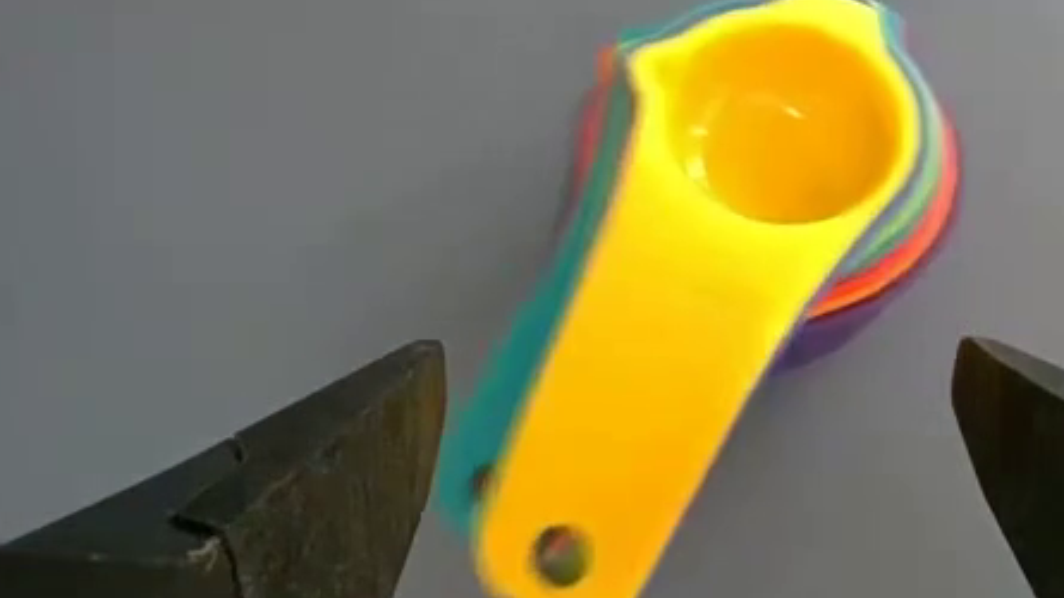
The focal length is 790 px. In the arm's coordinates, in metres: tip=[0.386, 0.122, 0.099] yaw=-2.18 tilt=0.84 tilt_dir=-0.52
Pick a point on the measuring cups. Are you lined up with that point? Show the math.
Measuring cups: pixel (720, 278)
Going straight down, the gripper lands at: (723, 432)
Gap right in the image ≈ 0.001 m
Gap up in the image ≈ 0.025 m
Image right, in the arm's axes = (cos(yaw), sin(yaw)) = (cos(-2.18), sin(-2.18)) = (-0.572, -0.820)
Image up, in the arm's axes = (-sin(yaw), cos(yaw)) = (0.820, -0.572)
Move = gap right × image right + gap up × image up = 0.001 × (-0.572, -0.820) + 0.025 × (0.820, -0.572) = (0.020, -0.015) m
Target = tip + move = (0.386, 0.122) + (0.020, -0.015) = (0.406, 0.107) m
Distance to move = √(0.020² + (-0.015)²) = 0.025 m
Lined up (within 0.02 m)? 0.025 ≥ 0.02, so no
